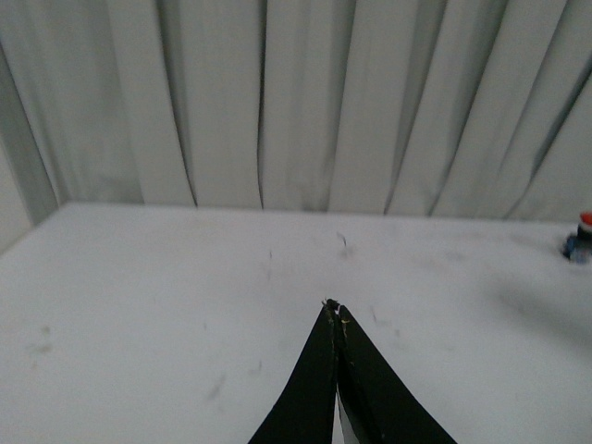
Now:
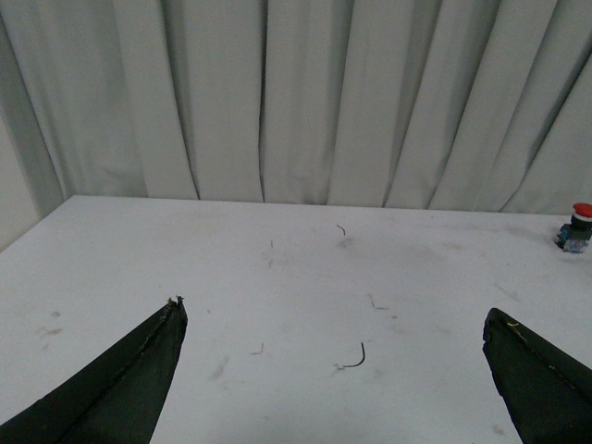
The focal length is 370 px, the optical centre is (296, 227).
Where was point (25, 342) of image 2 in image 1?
[12, 360]
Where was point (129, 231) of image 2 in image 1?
[124, 240]
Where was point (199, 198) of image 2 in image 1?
[196, 205]
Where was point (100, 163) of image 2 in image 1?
[94, 169]
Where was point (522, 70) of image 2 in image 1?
[528, 77]
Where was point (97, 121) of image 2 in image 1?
[91, 127]
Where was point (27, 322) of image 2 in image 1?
[15, 338]
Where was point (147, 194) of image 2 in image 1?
[143, 201]
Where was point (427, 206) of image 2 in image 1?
[430, 214]
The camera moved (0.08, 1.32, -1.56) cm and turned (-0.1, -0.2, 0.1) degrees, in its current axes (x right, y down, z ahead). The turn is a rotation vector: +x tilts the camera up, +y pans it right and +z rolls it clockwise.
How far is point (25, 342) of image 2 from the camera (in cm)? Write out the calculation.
Same point in image 1: (12, 360)
Lens distortion: small
Without the rotation = (12, 360) rotated by (0.1, 0.2, -0.1) degrees = (14, 359)
Disparity in y = 359 - 342 = 17 px
Pixels from centre = 359 - 227 = 132 px
Depth = (focal length × move down - pixels from centre × move ahead) / disparity = (370 × 1.32 - 132 × (-1.56)) / 17 = (488.4 - (-205.92)) / 17 = 694.32 / 17 = 40.8 cm
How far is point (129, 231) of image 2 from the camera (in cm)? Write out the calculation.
Same point in image 1: (124, 240)
Lens distortion: small
Without the rotation = (124, 240) rotated by (0.1, 0.2, -0.1) degrees = (126, 240)
Disparity in y = 240 - 231 = 9 px, too small to triangulate
Estimated depth ≈ 59.9 cm
